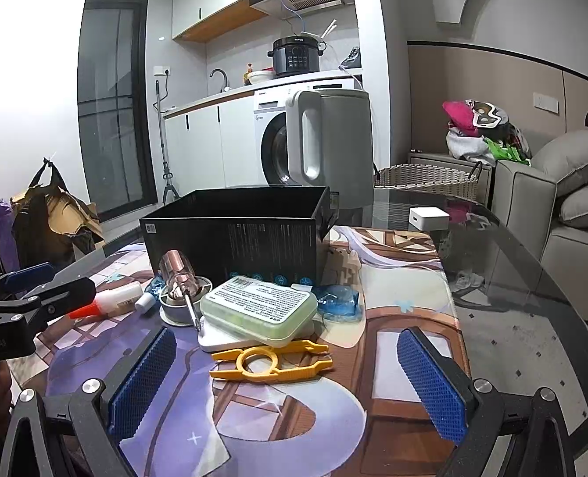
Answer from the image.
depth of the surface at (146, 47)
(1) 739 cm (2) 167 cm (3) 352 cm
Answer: 2
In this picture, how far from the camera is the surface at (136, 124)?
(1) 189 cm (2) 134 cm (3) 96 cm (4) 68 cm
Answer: 1
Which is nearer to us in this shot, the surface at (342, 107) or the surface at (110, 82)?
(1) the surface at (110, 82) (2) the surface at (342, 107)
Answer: 2
